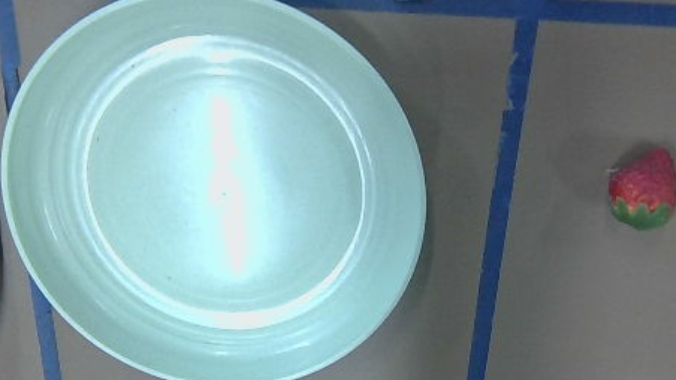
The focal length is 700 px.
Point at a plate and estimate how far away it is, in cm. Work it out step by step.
Pixel: (214, 181)
Edge pixels: (3, 187), (423, 187)
Size in pixels = 423 − 3 = 420 px
Real size ≈ 19.4 cm
Depth = focal length × real size / size in pixels = 700 × 19.4 / 420 = 32.3 cm
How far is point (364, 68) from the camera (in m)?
0.30
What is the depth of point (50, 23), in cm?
31.9
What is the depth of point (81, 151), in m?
0.33
